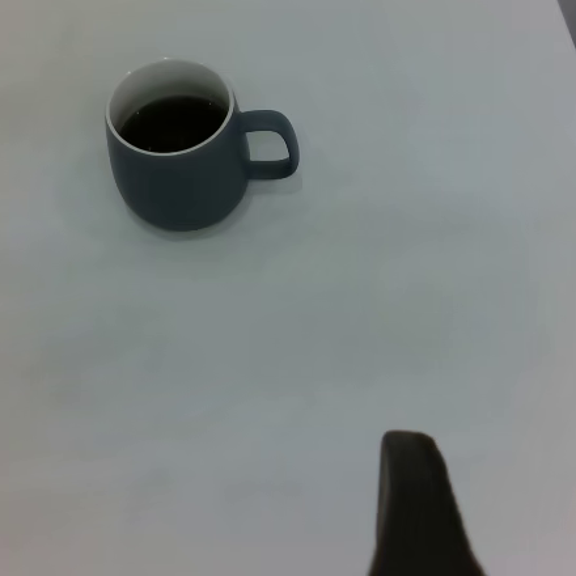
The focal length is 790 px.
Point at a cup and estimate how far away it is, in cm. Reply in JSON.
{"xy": [183, 190], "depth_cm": 53.0}
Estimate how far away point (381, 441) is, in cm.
48.9
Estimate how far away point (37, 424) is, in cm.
49.5
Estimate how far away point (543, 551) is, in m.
0.458
